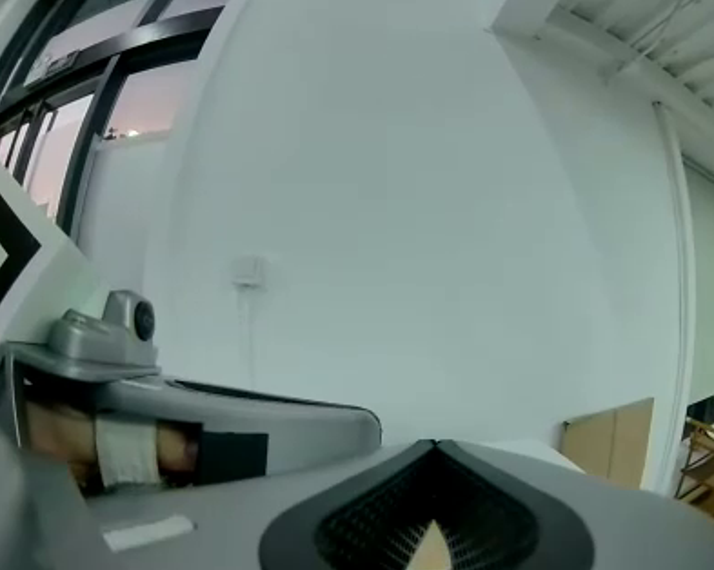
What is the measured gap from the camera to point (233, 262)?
823 millimetres

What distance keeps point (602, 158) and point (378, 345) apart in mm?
1153

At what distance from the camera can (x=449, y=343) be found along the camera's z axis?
770 millimetres

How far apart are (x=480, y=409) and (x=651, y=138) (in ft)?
5.157

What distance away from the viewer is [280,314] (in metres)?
0.810

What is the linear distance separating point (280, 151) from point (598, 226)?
1142mm

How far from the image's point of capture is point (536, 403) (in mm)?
732

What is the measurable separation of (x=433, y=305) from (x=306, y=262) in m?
0.388

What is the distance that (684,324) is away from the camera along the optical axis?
690mm

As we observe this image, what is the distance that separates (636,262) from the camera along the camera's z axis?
745 mm

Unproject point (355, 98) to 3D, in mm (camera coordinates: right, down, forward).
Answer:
(-36, -606, 839)

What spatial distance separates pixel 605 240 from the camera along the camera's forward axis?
0.759 m

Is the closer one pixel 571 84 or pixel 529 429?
pixel 529 429

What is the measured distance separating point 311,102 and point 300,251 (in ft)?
1.612

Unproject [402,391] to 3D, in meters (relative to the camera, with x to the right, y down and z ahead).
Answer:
(0.123, 0.313, 0.768)

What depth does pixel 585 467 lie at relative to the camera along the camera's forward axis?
0.654 metres

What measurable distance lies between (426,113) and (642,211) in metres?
1.012

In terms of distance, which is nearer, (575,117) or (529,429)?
(529,429)

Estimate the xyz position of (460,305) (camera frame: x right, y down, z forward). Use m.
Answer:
(0.305, 0.060, 0.775)

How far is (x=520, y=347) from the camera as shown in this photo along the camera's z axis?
2.469ft
